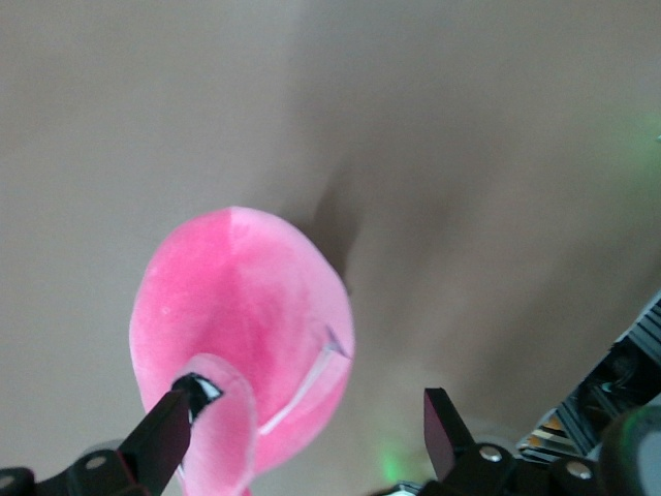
Where in the image can you see the toy? Format: JSON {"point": [243, 321]}
